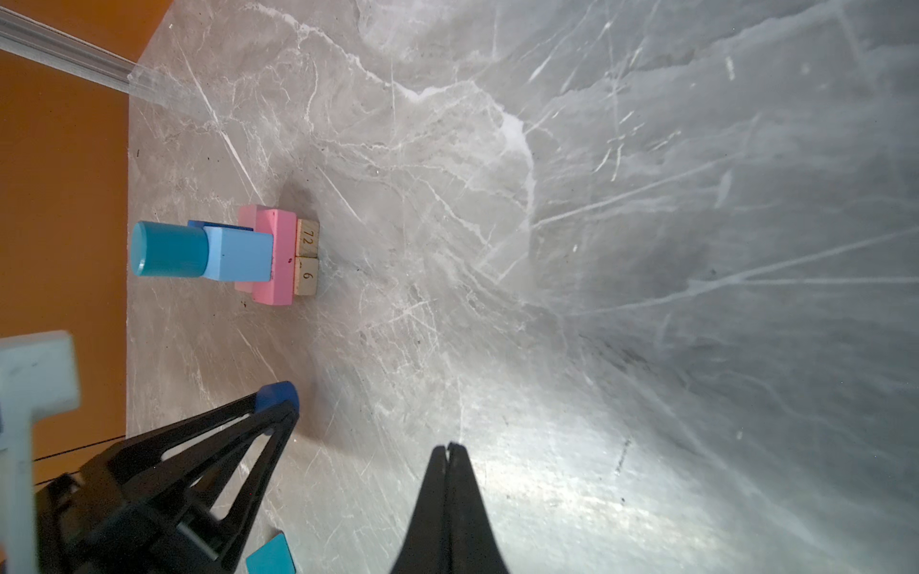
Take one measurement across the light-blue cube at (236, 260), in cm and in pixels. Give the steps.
Real size ≈ 3.0 cm
Opposite edges: (235, 280), (238, 229)
Apparent size = sqrt((238 - 235)^2 + (280 - 229)^2) = 51 px
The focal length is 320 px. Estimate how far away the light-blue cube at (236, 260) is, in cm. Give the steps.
Distance = focal length * real size / apparent size = 320 * 3.0 / 51 = 18.8 cm
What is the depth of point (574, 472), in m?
0.131
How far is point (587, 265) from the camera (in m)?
0.130
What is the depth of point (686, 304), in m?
0.111
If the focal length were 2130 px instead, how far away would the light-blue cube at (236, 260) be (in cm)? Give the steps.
Distance = focal length * real size / apparent size = 2130 * 3.0 / 51 = 125.3 cm
